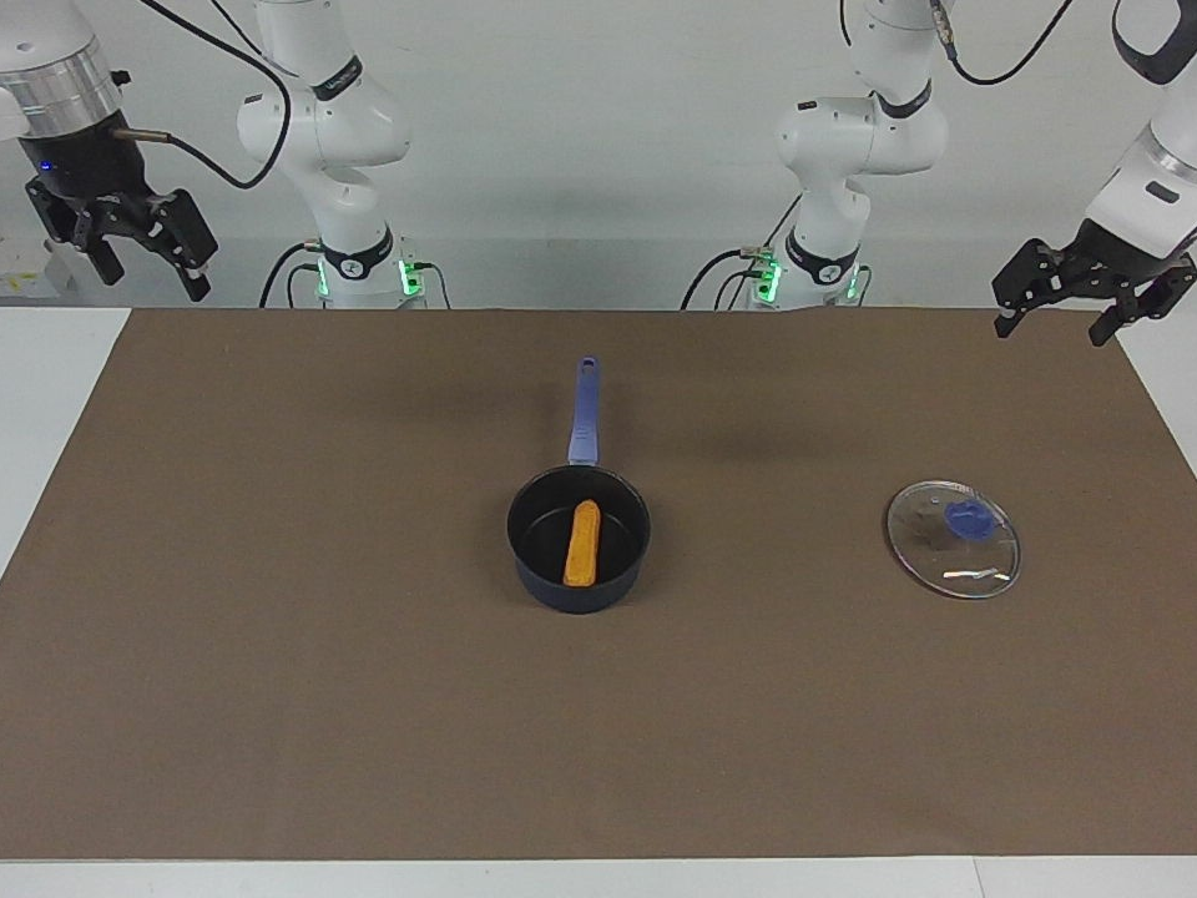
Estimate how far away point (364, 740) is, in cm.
84.2
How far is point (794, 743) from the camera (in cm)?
84.3
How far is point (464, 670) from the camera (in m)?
0.89
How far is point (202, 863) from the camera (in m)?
0.77
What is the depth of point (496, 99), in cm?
162.2
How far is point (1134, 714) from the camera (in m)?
0.87
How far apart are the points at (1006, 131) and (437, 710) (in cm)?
171.3
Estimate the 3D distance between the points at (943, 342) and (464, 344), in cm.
75.3
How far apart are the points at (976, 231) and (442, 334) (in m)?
1.46
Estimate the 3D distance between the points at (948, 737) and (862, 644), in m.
0.13
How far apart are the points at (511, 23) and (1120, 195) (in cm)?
125.9
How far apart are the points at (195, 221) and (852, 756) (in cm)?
83.5
